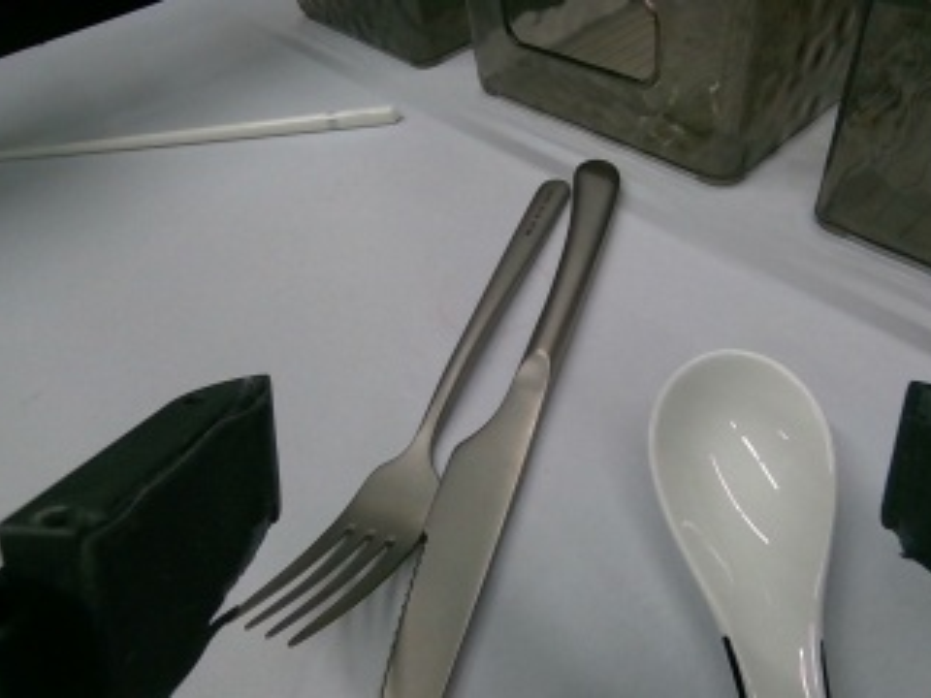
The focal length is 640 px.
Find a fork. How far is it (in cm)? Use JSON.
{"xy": [370, 539], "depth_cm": 16.0}
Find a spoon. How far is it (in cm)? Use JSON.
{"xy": [743, 460], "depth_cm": 14.9}
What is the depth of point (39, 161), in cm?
34.1
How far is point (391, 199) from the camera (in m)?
0.265
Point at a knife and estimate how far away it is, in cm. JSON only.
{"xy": [487, 460], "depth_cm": 17.1}
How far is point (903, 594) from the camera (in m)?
0.134
